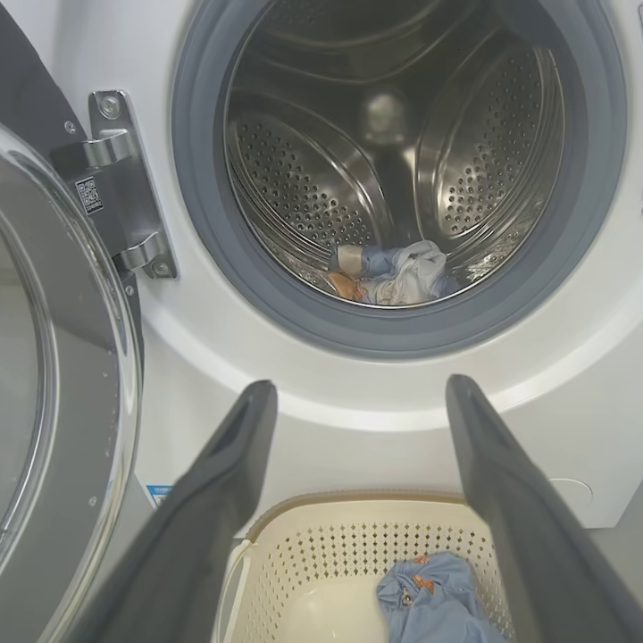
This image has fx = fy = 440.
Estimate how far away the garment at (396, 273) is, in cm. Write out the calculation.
Real span ≈ 14.0 cm
Edge pixels: (330, 278), (444, 270)
Apparent span = √((444 - 330)² + (278 - 270)²) = 114 px
Depth = focal length × real span / apparent span = 440 × 14.0 / 114 = 54.0 cm
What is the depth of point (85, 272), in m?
0.20
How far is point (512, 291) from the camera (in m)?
0.40
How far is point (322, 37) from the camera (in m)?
0.53
